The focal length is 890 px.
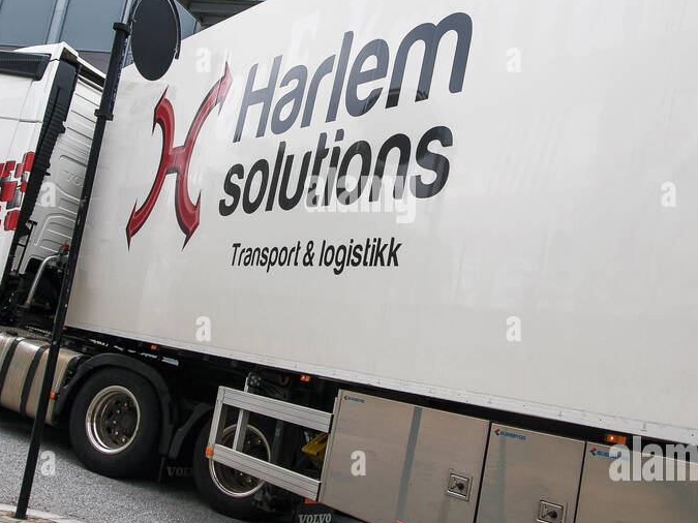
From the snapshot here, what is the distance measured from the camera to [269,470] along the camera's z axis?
5.86 meters

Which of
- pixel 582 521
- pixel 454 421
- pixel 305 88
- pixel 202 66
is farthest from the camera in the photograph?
pixel 202 66

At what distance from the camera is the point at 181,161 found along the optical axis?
23.0ft

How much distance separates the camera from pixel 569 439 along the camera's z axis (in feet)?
12.7

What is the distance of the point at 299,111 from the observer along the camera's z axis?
19.1ft

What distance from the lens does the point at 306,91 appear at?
5.81m

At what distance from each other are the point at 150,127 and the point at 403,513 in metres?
4.44

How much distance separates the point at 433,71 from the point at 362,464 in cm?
222

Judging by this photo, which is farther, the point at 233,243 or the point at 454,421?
the point at 233,243

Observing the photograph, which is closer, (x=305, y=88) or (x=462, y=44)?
(x=462, y=44)

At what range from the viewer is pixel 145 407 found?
721 cm

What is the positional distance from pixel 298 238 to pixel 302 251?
104 millimetres

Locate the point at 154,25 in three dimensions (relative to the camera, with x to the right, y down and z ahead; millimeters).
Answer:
(-1440, -1752, 6539)

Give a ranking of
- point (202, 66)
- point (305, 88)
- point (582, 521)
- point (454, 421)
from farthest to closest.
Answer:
point (202, 66) > point (305, 88) > point (454, 421) > point (582, 521)

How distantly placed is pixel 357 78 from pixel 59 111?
4.40 meters

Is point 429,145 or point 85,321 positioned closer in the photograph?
point 429,145

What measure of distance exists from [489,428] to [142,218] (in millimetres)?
4085

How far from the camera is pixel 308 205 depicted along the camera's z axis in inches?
217

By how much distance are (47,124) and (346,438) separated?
16.9ft

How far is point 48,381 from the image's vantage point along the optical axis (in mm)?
5764

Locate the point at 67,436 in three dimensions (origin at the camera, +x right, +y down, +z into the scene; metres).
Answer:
(-2.85, 1.78, 9.06)

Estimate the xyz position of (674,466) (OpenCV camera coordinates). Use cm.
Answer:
(125, 79, 341)

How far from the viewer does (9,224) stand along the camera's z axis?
8.68 meters
